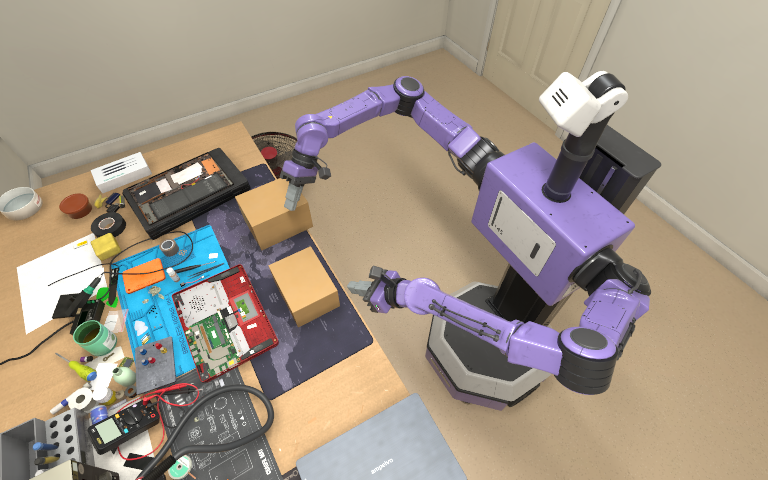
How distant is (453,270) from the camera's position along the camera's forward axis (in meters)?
2.141

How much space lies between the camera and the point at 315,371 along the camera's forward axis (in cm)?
106.7

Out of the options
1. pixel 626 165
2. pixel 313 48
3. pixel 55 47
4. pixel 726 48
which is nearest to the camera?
pixel 626 165

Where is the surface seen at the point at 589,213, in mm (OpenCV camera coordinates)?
(472, -61, 949)

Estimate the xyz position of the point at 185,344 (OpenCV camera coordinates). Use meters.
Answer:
(-0.531, 0.280, 1.105)

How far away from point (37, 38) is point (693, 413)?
349.1 centimetres

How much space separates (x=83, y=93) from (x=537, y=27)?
2.706 m

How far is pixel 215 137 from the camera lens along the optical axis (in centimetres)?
161.3

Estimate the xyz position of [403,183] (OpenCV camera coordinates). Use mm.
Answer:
(118, -343, 2510)

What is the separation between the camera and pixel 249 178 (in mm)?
1478

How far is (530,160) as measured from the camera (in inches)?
41.47

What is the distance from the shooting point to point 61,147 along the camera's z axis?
97.03 inches

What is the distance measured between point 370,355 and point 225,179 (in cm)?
78.7

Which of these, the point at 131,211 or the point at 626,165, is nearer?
the point at 626,165

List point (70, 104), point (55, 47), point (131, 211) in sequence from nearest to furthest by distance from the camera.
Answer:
point (131, 211) → point (55, 47) → point (70, 104)

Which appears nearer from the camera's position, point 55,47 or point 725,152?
point 725,152

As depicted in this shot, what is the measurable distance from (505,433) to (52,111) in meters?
2.857

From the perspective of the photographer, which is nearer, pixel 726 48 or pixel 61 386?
pixel 61 386

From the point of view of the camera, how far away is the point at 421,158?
2643mm

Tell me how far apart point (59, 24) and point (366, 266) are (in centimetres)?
195.2

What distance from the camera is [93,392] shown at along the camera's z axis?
98.7 cm

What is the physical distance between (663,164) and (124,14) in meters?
2.978

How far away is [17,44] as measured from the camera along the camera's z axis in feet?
6.663
